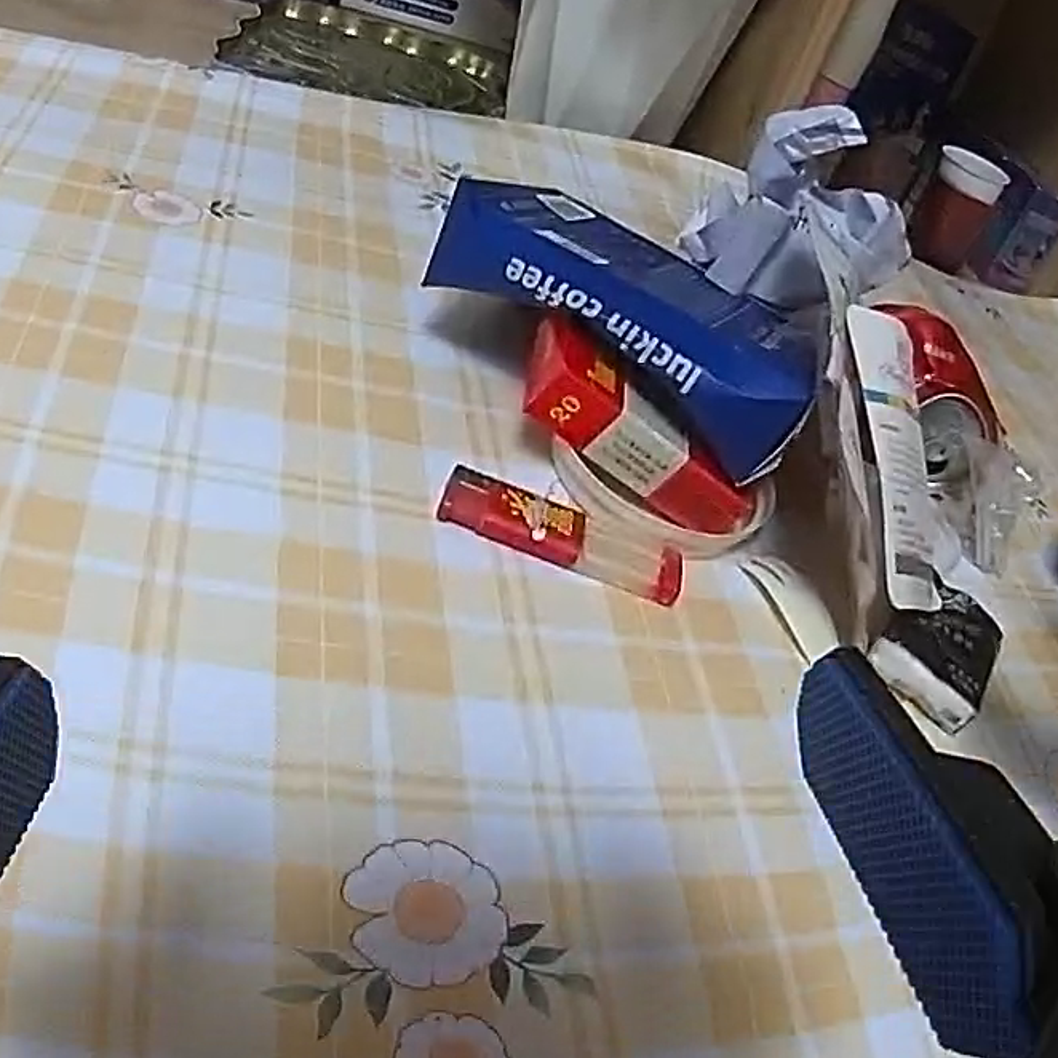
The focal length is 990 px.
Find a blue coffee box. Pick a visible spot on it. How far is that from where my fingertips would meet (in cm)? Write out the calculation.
Where the fingertips would meet: at (418, 642), depth ≈ 13.1 cm
Blue coffee box: at (732, 365), depth ≈ 31.5 cm
Forward = object depth − fingertip depth = 31.5 − 13.1 = 18.4 cm
Right of the fingertips ≈ 10.4 cm
Down from the fingertips ≈ -4.1 cm
Distance = √(forward² + right² + down²) = √(18.4² + 10.4² + (-4.1)²) = 21.5 cm
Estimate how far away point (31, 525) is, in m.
0.257
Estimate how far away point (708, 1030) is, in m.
0.195
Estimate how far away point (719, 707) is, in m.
0.283
